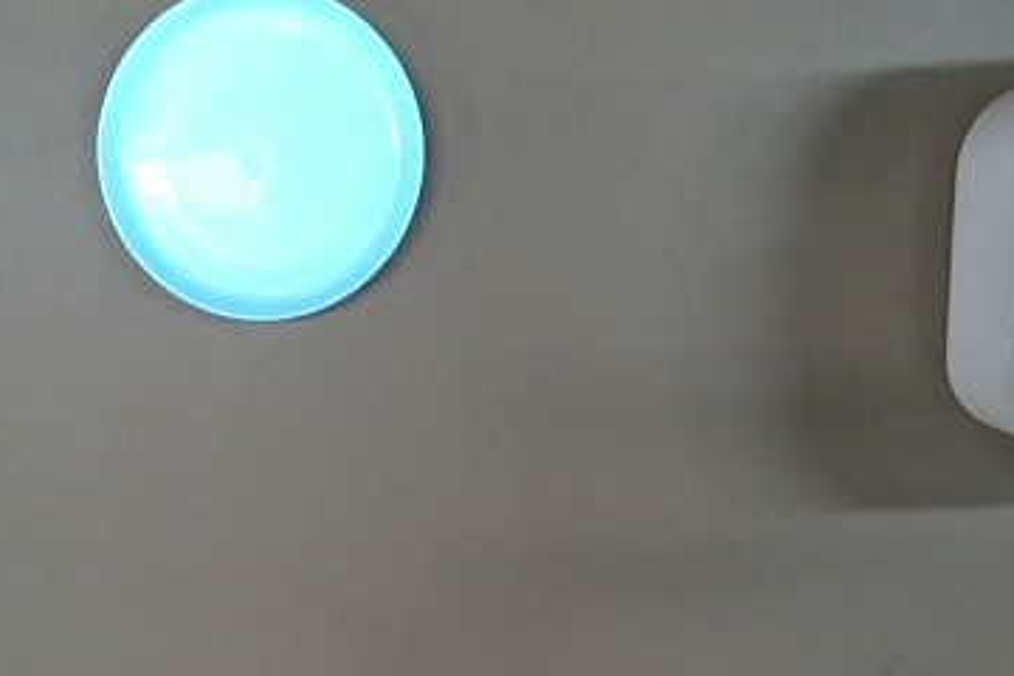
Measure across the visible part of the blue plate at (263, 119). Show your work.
True size: about 18.3 cm
Opposite edges: (99, 150), (421, 150)
Size in the image = 421 - 99 = 322 px
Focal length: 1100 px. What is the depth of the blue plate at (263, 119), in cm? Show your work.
Distance from the camera = focal length * true size / size in the image = 1100 * 18.3 / 322 = 62.5 cm
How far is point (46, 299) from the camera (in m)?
0.652
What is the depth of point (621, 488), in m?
0.668
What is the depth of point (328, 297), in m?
0.637
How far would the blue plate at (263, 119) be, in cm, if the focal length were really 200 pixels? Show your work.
Distance from the camera = focal length * true size / size in the image = 200 * 18.3 / 322 = 11.4 cm
